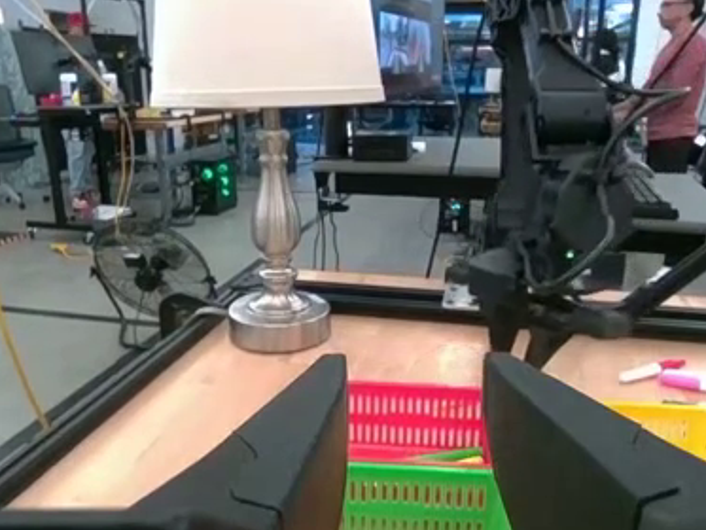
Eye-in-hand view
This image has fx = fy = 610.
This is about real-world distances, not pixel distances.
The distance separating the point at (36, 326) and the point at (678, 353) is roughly 3.11 meters.
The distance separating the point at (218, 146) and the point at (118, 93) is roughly 0.96 meters.
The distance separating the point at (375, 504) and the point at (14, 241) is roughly 5.04 meters.
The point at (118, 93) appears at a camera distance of 4.15 meters.
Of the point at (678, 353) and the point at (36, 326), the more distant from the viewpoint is the point at (36, 326).
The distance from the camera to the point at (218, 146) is 4.94 meters.
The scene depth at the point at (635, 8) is 4.76 meters.
